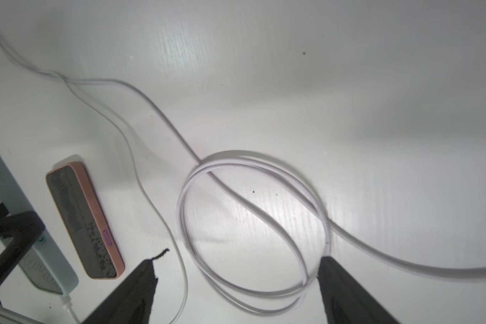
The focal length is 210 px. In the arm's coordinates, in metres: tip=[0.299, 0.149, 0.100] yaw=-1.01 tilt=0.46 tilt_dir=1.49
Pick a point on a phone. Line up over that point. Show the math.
Phone: pixel (67, 179)
Going straight down, the gripper lands at: (276, 197)
Gap right in the picture ≈ -0.262 m
Gap up in the picture ≈ -0.017 m, after correcting for the viewing angle (in raw pixels, the point is above the landing spot)
Picture right, in the arm's axes = (cos(yaw), sin(yaw)) = (cos(-1.01), sin(-1.01)) = (0.532, -0.847)
Picture up, in the arm's axes = (-sin(yaw), cos(yaw)) = (0.847, 0.532)
Move = gap right * picture right + gap up * picture up = -0.262 * (0.532, -0.847) + (-0.017) * (0.847, 0.532) = (-0.154, 0.213) m
Target = tip + move = (0.299, 0.149) + (-0.154, 0.213) = (0.145, 0.362) m
Distance to move = sqrt((-0.154)^2 + 0.213^2) = 0.263 m
Already lined up (within 0.02 m)? 0.263 >= 0.02, so no
